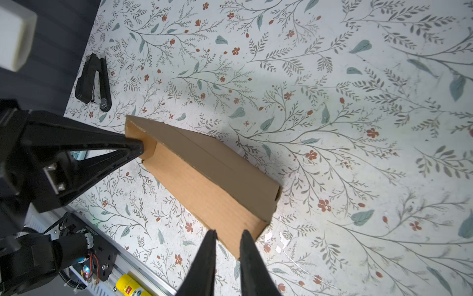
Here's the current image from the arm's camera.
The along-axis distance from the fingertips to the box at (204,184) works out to 0.072 m.
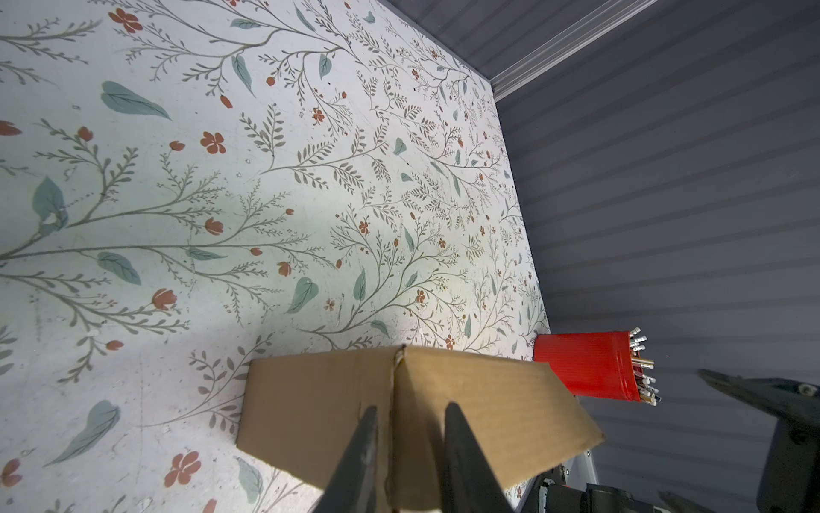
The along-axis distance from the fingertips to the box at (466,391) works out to 0.019 m.
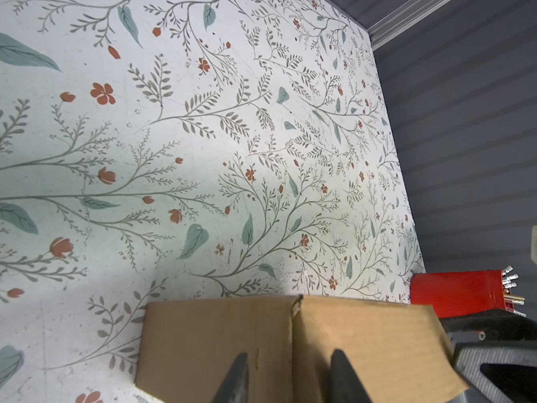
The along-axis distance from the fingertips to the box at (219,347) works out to 0.029 m.
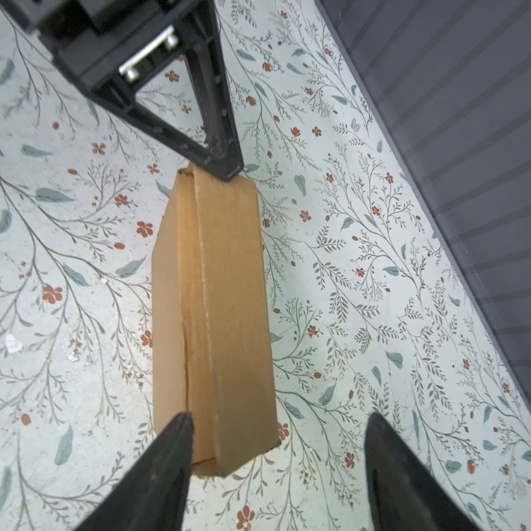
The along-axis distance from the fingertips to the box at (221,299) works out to 0.067 m.
